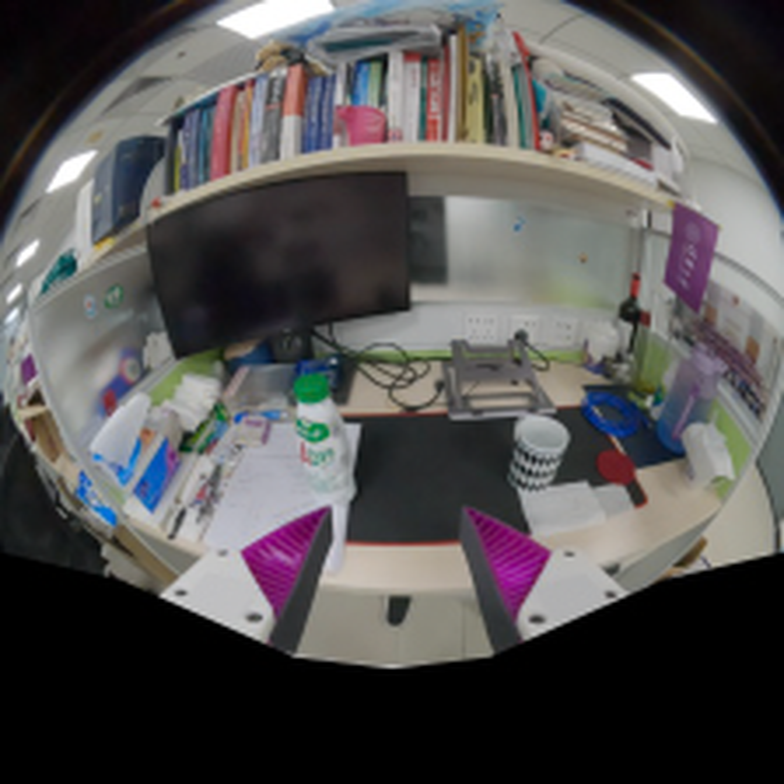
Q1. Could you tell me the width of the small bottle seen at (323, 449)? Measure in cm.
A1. 5.1 centimetres

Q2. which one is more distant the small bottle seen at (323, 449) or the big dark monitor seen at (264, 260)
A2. The big dark monitor

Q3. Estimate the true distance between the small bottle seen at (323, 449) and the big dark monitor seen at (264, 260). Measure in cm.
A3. 41.3 centimetres

